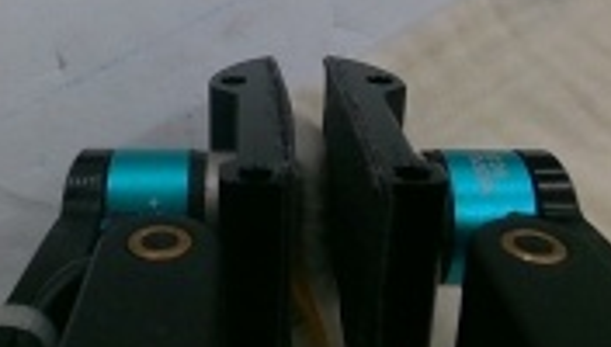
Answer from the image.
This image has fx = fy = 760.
measured depth of pixel (x=272, y=282) (cm) = 8.1
distance camera to pixel (x=369, y=137) (cm) = 8.5
pixel (x=571, y=43) camera range (cm) = 14.4
pixel (x=411, y=175) observed depth (cm) = 8.0
depth reading for pixel (x=397, y=161) (cm) = 8.1
pixel (x=67, y=105) depth from viewpoint (cm) = 11.4
